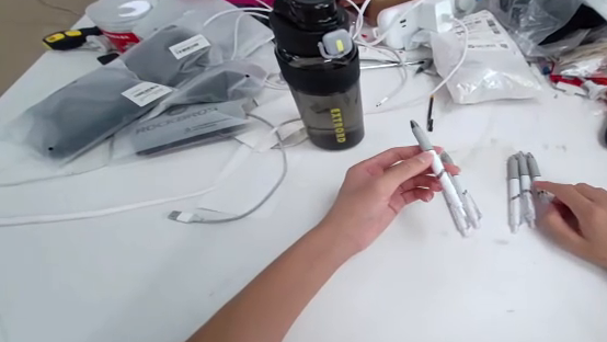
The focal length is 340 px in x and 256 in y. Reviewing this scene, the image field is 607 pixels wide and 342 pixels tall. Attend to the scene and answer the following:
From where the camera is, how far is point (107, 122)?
538mm

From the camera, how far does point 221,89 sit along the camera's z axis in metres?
0.516

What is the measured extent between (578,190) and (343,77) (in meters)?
0.303

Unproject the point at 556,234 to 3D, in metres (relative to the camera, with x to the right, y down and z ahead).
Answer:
(0.272, 0.091, 0.310)

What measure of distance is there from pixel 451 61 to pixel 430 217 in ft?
1.060

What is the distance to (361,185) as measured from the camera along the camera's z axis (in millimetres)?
316

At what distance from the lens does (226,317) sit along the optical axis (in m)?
0.301

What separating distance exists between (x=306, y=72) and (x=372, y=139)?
0.534 ft

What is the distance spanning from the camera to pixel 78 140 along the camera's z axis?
0.533 m

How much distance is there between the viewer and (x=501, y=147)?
42.7cm

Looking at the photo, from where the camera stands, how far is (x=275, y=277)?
306mm

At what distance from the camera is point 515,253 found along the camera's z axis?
0.325 meters

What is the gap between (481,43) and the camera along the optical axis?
491mm

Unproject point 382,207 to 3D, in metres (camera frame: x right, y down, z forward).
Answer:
(0.071, 0.043, 0.303)

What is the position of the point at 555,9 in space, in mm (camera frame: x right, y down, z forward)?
(376, -329, 459)

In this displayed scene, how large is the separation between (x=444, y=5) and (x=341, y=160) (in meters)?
0.357
